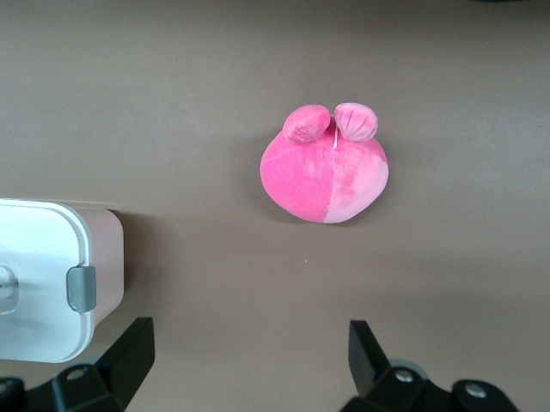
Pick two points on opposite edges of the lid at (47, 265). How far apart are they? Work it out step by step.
Actual span ≈ 23.2 cm
Edge pixels: (47, 202), (47, 361)
Apparent span = 361 - 202 = 159 px
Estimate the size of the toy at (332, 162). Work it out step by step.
Actual span ≈ 18.1 cm
Edge pixels: (261, 167), (386, 160)
Apparent span = sqrt((386 - 261)^2 + (167 - 160)^2) = 125 px
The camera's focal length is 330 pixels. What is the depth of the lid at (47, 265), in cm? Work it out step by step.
Depth = focal length * actual span / apparent span = 330 * 23.2 / 159 = 48.2 cm
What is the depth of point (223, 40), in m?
0.560
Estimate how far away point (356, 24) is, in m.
0.539
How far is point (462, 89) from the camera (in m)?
0.534
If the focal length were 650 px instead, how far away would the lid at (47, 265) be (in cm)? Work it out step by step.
Depth = focal length * actual span / apparent span = 650 * 23.2 / 159 = 94.8 cm
